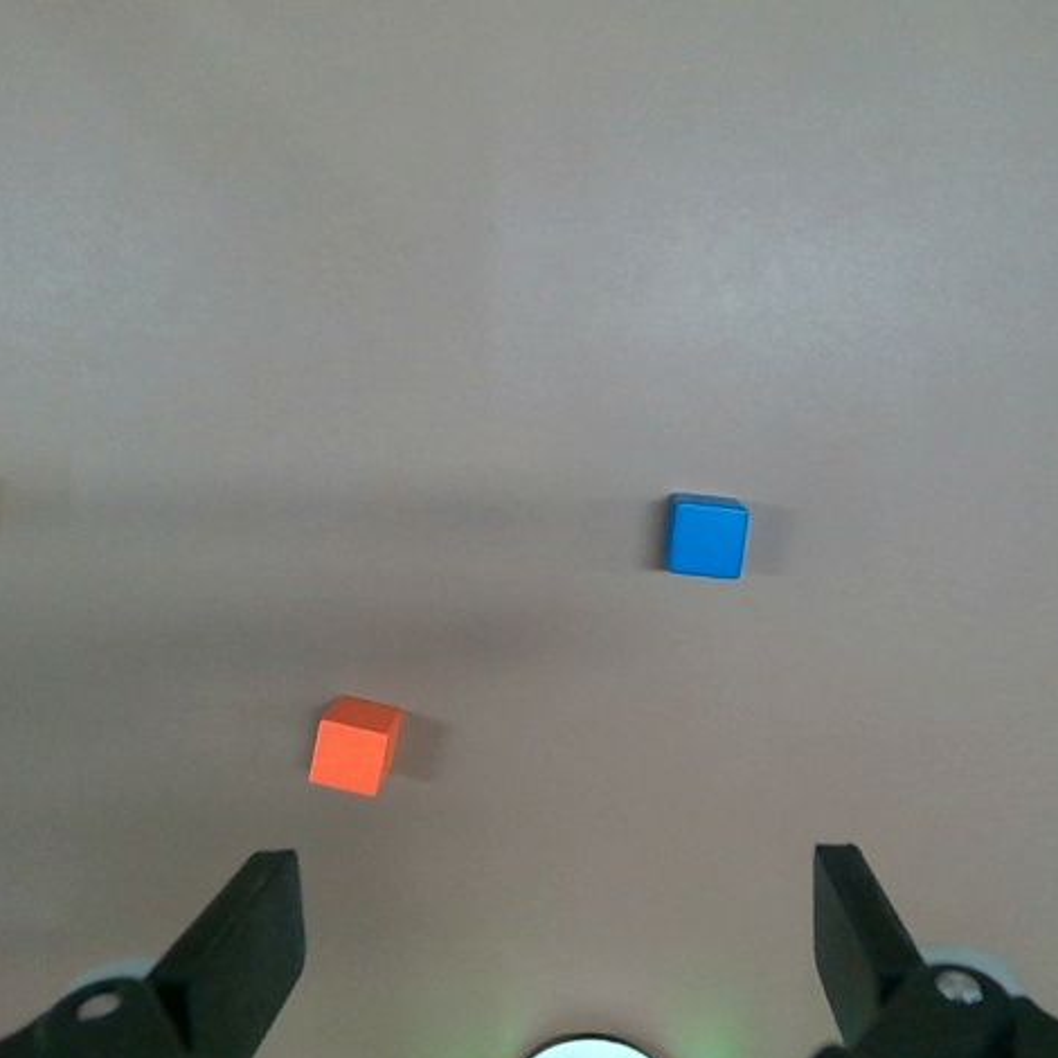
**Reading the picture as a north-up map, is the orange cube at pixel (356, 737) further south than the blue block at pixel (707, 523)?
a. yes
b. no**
a

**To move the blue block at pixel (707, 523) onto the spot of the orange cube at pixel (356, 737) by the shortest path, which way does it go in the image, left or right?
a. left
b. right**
a

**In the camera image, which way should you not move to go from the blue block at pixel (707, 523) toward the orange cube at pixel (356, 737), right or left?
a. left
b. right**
b

